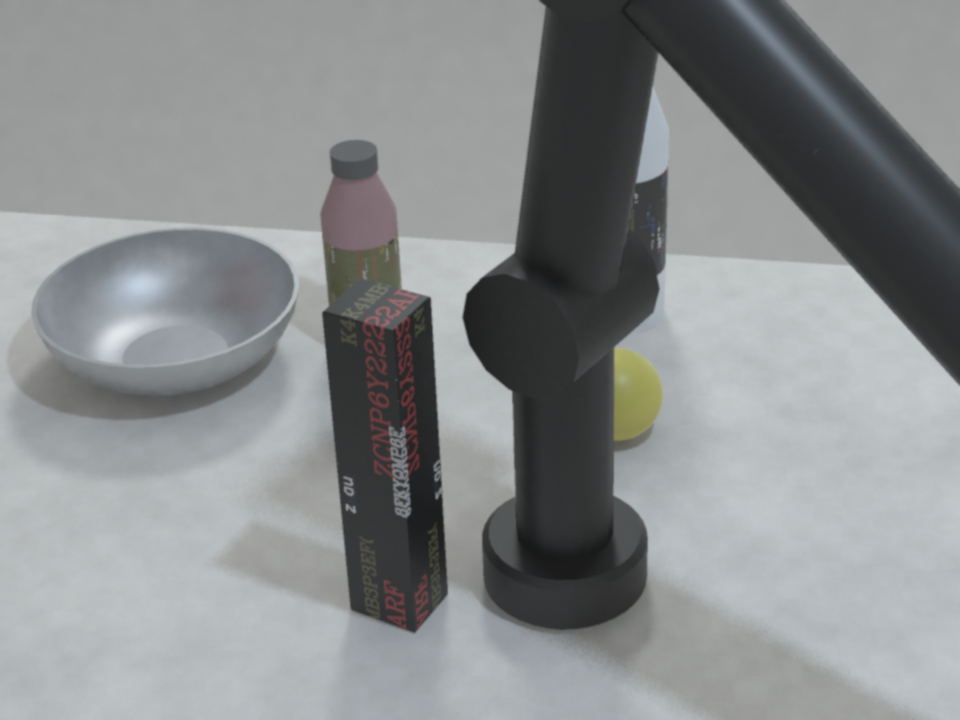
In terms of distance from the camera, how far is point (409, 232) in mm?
2591

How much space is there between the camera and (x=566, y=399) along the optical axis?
3.087 ft

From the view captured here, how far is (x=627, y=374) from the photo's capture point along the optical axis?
1.116 m

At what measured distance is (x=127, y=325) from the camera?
126.8cm

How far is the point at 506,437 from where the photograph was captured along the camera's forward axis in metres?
1.156

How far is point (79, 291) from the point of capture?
1.259 metres

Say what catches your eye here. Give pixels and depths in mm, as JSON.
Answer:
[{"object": "bowl", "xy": [167, 309], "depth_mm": 1281}]

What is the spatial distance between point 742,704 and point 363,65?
87.68 inches

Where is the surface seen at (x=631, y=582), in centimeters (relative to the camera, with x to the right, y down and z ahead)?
(8.2, 12.0, 100.5)

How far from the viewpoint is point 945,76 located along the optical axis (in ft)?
9.666

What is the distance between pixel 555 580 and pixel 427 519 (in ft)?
0.247

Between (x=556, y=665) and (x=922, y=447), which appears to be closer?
(x=556, y=665)

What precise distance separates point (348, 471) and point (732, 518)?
246 millimetres

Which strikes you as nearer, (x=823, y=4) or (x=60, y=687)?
(x=60, y=687)

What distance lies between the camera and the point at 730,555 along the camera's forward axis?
41.50 inches

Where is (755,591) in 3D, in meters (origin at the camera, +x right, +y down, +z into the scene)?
(0.152, 0.128, 1.028)

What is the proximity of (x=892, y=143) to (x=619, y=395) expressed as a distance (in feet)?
1.251

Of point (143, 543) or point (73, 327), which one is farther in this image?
point (73, 327)
